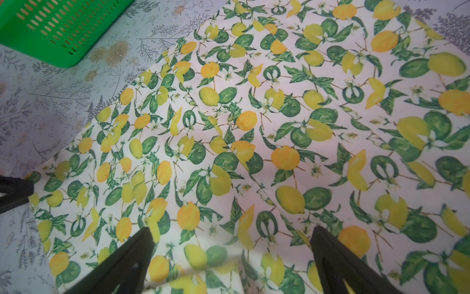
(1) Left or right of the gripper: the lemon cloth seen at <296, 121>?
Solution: Right.
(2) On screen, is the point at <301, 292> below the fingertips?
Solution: Yes.
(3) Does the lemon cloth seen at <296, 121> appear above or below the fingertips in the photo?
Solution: Above.
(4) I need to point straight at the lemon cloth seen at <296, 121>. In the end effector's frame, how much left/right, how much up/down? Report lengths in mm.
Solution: Right 67 millimeters and up 30 millimeters.
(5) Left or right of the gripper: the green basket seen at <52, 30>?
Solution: Left.
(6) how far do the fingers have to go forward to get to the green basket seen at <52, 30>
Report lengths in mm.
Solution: 214 millimeters.
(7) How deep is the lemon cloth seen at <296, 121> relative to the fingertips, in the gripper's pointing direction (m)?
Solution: 0.104 meters.
